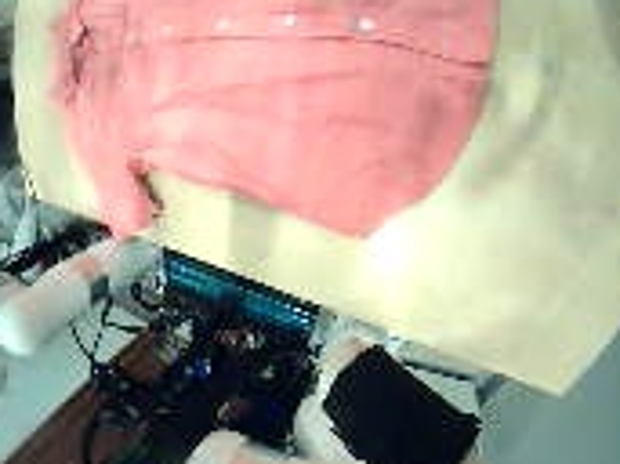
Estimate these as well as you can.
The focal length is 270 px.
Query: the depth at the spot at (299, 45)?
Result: 26 centimeters
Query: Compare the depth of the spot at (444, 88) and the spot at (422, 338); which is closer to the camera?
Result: the spot at (444, 88)
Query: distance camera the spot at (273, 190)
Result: 32 centimeters
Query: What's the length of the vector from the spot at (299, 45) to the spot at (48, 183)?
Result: 62 centimeters
